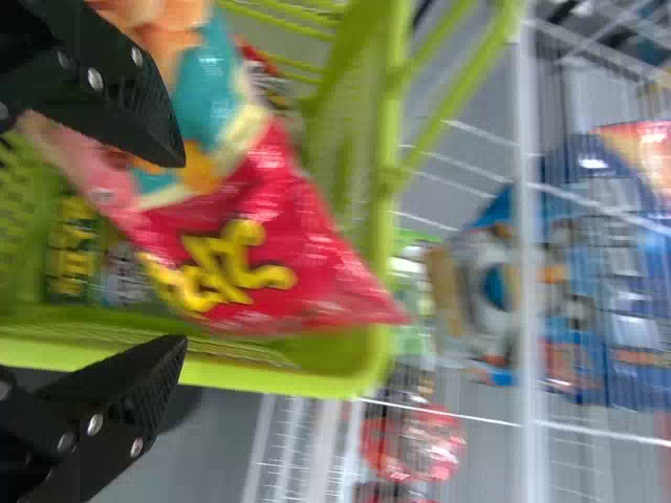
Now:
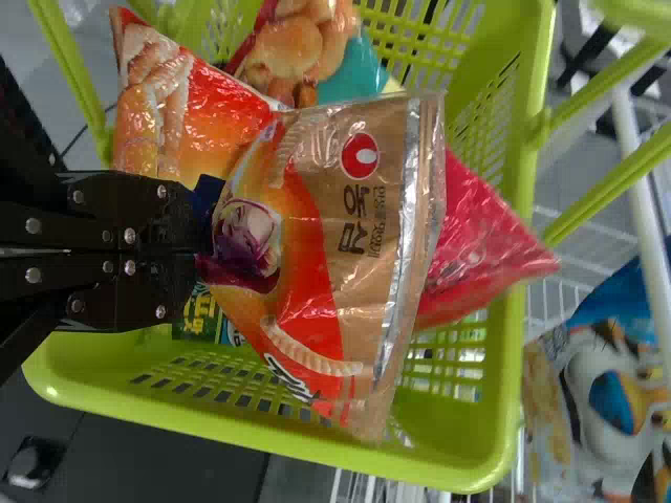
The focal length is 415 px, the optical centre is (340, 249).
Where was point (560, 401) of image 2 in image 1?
[458, 291]
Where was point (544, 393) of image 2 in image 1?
[448, 285]
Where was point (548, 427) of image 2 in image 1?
[449, 312]
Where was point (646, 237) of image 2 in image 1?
[524, 145]
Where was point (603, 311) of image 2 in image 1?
[500, 215]
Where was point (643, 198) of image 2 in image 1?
[527, 112]
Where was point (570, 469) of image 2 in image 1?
[462, 342]
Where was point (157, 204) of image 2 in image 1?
moved
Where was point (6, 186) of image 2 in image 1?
on the gripper
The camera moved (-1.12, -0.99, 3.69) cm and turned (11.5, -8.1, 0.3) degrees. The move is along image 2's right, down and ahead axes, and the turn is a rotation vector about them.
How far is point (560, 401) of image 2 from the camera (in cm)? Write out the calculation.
Same point in image 1: (458, 291)
Lens distortion: small
With the camera's turn undone = (458, 291) rotated by (-11.5, 8.1, -0.3) degrees = (532, 382)
Parallax in x = 532 - 560 = -28 px
Pixels from centre = 532 - 340 = 192 px
Depth = (focal length × move right - pixels from centre × move ahead) / parallax = (415 × (-1.12) - 192 × 3.69) / (-28) = (-464.8 - 708.48) / (-28) = -1173.28 / (-28) = 41.9 cm
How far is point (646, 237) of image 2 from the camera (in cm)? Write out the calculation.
Same point in image 1: (524, 145)
Lens distortion: small
With the camera's turn undone = (524, 145) rotated by (-11.5, 8.1, -0.3) degrees = (592, 225)
Parallax in x = 592 - 646 = -54 px
Pixels from centre = 592 - 340 = 252 px
Depth = (focal length × move right - pixels from centre × move ahead) / parallax = (415 × (-1.12) - 252 × 3.69) / (-54) = (-464.8 - 929.88) / (-54) = -1394.68 / (-54) = 25.8 cm
